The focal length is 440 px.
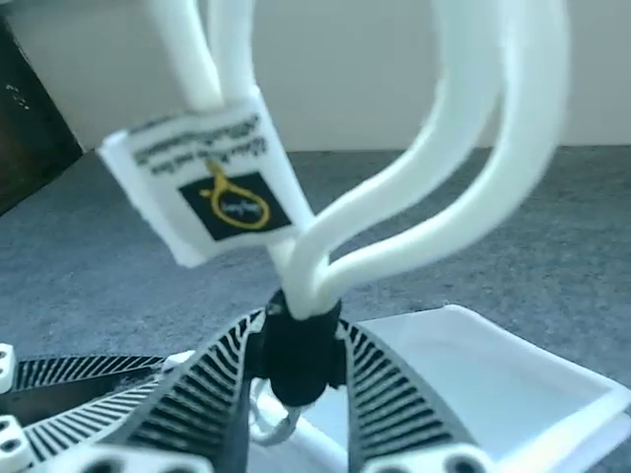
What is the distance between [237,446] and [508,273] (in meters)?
0.324

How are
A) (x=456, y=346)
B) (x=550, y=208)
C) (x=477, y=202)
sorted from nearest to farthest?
(x=477, y=202)
(x=456, y=346)
(x=550, y=208)

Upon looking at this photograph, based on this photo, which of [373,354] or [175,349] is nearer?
[373,354]

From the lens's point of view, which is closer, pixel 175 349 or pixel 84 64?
pixel 175 349

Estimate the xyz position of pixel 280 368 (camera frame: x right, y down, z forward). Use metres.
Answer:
(-0.013, 0.034, 0.115)

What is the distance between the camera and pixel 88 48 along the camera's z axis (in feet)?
1.992

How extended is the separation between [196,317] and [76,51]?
1.496 ft

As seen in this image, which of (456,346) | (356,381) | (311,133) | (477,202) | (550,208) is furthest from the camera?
(311,133)

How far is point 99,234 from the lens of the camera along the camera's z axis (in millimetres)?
563

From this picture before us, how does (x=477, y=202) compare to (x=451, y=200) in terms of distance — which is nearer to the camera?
(x=477, y=202)

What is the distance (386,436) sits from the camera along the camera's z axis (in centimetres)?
8.2

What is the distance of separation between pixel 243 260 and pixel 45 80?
47.9 cm

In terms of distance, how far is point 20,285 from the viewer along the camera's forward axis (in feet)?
1.664

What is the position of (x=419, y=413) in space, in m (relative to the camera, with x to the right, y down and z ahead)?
(0.017, 0.034, 0.087)

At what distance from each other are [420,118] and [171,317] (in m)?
0.351

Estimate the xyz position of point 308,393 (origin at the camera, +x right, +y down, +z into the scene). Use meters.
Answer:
(-0.006, 0.042, 0.118)

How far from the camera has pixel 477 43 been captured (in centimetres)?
6.1

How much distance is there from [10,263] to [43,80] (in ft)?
0.981

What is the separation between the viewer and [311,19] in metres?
0.490

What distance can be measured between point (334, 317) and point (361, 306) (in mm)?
261

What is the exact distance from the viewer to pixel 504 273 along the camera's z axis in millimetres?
367

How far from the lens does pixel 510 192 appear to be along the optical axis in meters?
0.071

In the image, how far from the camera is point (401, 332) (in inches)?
13.29
